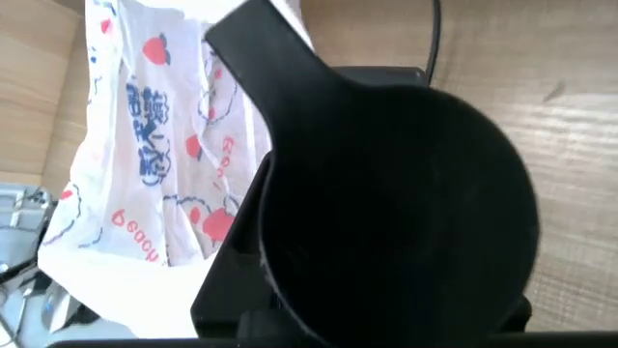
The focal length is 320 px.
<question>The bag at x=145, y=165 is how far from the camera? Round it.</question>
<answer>Roughly 12 in.</answer>
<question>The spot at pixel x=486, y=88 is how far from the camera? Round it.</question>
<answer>Roughly 8 in.</answer>
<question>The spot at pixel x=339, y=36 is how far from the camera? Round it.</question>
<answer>Roughly 11 in.</answer>
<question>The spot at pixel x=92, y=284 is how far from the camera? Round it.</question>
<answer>Roughly 10 in.</answer>
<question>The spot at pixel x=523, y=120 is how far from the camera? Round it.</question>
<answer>Roughly 7 in.</answer>
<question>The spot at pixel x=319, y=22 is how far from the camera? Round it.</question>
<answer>Roughly 11 in.</answer>
